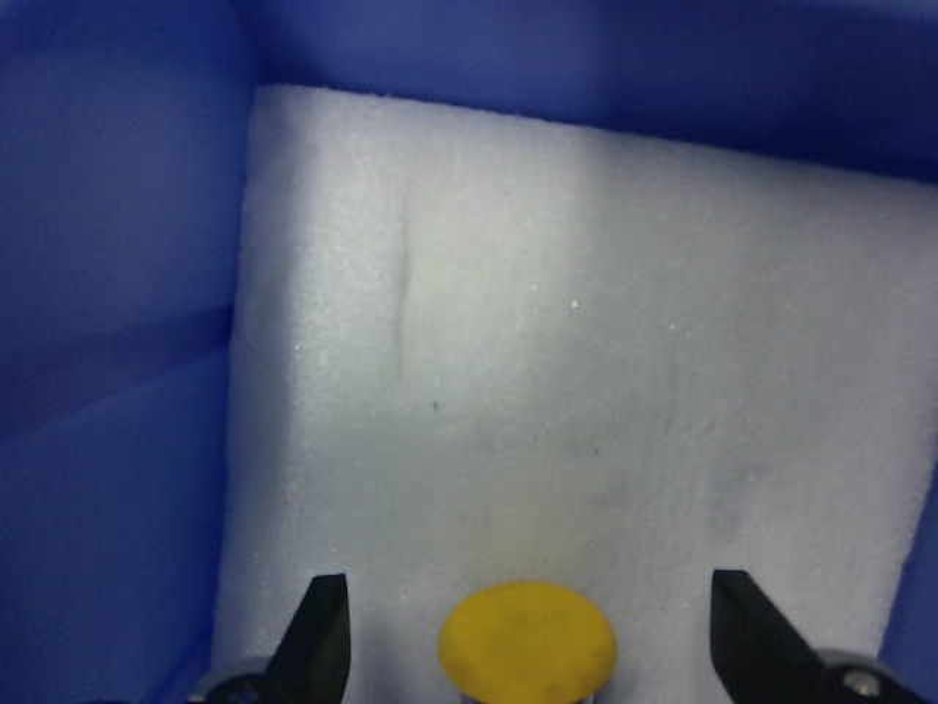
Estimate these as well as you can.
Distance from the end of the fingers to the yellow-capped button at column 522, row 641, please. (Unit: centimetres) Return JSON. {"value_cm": 1.5}
